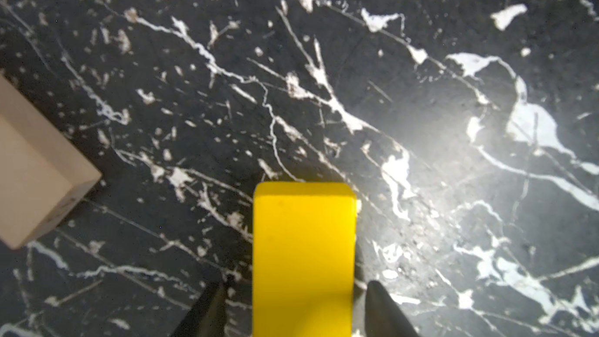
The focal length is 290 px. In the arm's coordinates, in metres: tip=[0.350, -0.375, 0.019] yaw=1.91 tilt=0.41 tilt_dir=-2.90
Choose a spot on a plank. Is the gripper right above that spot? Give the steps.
Plank: pixel (301, 261)
Where the gripper would land: (298, 296)
Gap right in the picture ≈ 0.001 m
Gap up in the picture ≈ 0.020 m
Picture right, in the arm's axes = (cos(yaw), sin(yaw)) = (cos(1.91), sin(1.91)) = (-0.333, 0.943)
Picture up, in the arm's axes = (-sin(yaw), cos(yaw)) = (-0.943, -0.333)
Move = gap right × picture right + gap up × picture up = 0.001 × (-0.333, 0.943) + 0.020 × (-0.943, -0.333) = (-0.019, -0.006) m
Target = tip + move = (0.350, -0.375) + (-0.019, -0.006) = (0.331, -0.381) m
Distance to move = √((-0.019)² + (-0.006)²) = 0.01992 m
Lined up (within 0.02 m)? 0.01992 < 0.02, so yes
